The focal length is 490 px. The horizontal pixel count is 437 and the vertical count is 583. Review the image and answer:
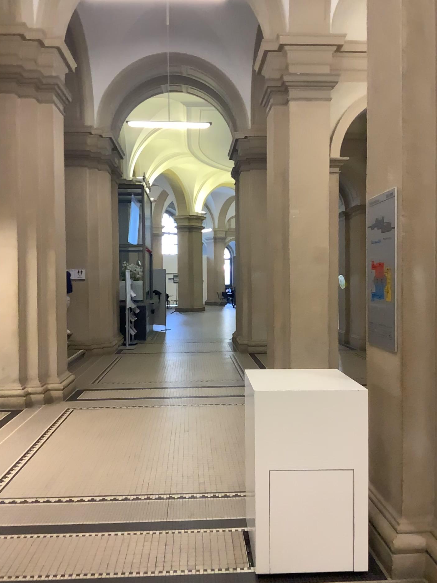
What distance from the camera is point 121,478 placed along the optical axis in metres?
3.90

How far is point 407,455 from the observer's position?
268 cm

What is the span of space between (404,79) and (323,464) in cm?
212

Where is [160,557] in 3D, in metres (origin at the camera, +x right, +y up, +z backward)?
(-0.32, -1.50, -2.81)

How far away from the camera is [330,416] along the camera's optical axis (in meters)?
2.60

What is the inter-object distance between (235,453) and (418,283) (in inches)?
98.3

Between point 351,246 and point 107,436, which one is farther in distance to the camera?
point 107,436

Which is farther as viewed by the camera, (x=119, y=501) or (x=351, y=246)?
(x=119, y=501)

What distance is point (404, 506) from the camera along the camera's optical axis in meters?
2.75

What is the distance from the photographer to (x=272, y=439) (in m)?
2.59

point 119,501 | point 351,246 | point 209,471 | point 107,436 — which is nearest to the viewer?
point 351,246

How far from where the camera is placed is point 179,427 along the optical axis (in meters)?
4.98

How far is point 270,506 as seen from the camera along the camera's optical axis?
2.61m

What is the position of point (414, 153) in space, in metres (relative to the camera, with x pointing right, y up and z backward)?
(1.03, 0.73, -2.60)

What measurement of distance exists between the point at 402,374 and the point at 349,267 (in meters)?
0.89

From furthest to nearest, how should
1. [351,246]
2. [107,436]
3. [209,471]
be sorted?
[107,436] > [209,471] > [351,246]

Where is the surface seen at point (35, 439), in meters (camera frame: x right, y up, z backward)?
(-1.73, -1.40, -4.70)

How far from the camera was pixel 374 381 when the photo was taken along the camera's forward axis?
3064mm

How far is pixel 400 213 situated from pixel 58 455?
136 inches

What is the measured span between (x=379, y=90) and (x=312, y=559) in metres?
2.67

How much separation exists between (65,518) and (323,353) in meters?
2.01

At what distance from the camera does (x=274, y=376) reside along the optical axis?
9.07ft

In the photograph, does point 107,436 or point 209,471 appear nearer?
point 209,471
